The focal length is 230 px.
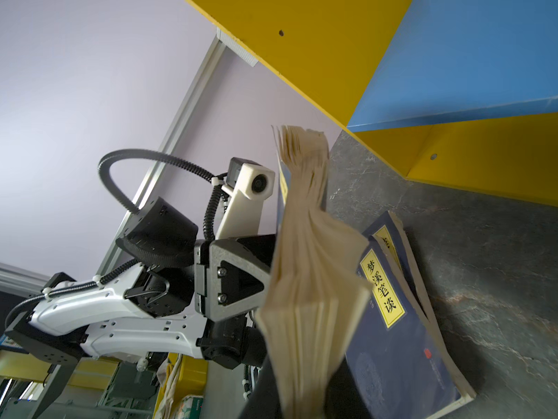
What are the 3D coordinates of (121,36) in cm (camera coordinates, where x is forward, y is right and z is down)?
(57.1, -36.0, -37.3)

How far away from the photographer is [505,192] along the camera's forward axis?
0.224 m

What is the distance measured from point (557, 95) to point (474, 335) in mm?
204

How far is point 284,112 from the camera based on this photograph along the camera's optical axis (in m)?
0.665

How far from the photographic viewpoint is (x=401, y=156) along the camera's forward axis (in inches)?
13.71

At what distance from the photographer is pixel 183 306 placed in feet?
1.078

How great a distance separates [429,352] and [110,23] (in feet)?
2.667

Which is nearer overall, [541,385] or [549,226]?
[541,385]

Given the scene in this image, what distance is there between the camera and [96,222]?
26.97 inches

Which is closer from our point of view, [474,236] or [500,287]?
[500,287]

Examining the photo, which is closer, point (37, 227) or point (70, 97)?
point (70, 97)

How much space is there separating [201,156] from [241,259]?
540mm

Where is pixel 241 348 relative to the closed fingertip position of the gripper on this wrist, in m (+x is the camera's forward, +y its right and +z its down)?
(0.349, -0.074, 0.188)

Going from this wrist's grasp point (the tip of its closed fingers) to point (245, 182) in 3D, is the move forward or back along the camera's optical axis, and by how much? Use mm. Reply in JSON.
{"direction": "forward", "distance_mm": 143}

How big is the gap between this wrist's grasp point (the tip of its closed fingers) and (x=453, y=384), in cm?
18.4

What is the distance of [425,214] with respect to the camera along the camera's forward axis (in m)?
0.311

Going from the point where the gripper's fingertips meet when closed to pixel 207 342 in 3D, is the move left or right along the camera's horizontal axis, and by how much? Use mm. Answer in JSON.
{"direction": "left", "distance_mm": 132}

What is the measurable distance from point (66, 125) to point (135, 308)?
51.3 cm

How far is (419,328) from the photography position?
0.226 m

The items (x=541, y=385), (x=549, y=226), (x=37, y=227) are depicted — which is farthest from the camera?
(x=37, y=227)

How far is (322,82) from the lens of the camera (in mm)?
293

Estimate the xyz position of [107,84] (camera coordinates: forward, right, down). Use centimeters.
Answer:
(59.5, -40.2, -27.9)

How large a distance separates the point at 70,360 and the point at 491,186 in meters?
0.643

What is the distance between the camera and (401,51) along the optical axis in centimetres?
26.6

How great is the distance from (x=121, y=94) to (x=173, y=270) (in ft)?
1.642

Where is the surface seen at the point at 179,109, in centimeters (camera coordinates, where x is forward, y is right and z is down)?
(61.4, -24.7, -23.6)

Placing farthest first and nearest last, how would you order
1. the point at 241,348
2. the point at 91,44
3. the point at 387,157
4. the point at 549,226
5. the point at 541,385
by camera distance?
the point at 91,44, the point at 241,348, the point at 387,157, the point at 549,226, the point at 541,385
